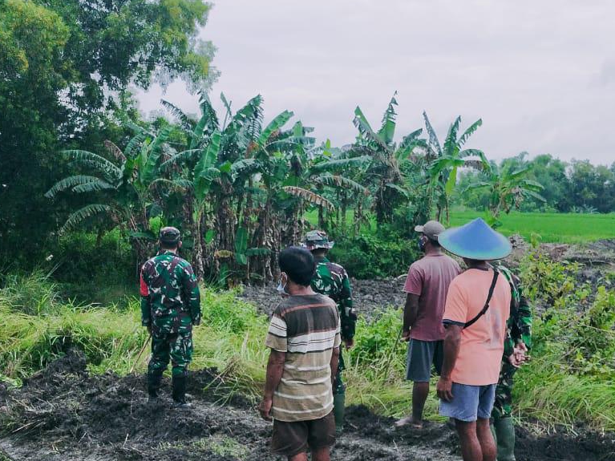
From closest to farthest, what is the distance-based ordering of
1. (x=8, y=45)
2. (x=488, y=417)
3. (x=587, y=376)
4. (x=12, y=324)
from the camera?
(x=488, y=417) < (x=587, y=376) < (x=12, y=324) < (x=8, y=45)

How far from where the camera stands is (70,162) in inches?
649

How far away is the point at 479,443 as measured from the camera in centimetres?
428

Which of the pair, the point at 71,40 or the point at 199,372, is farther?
the point at 71,40

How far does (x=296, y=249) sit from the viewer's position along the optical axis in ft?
13.1

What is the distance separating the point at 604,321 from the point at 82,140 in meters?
13.6

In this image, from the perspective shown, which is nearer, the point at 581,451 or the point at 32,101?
the point at 581,451

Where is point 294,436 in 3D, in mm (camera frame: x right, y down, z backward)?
(-72, 1171, -3967)

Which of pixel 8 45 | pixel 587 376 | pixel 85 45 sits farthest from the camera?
pixel 85 45

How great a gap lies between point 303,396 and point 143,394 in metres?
3.22

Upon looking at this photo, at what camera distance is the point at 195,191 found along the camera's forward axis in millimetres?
14194

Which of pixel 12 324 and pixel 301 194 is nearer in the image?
pixel 12 324

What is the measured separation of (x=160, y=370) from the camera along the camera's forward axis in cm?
649

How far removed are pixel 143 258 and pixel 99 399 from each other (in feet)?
27.8

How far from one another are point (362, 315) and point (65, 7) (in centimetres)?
1041

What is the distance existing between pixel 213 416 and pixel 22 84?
11477 mm

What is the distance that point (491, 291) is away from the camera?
4.10 meters

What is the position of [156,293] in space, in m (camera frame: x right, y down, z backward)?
(-1.35, 0.57, -6.42)

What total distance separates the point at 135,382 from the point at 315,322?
384 cm

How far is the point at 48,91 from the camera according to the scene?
52.0 feet

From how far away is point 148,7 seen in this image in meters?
17.5

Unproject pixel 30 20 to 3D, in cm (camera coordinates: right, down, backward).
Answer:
(-549, -416, -1463)

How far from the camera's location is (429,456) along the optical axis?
514 centimetres
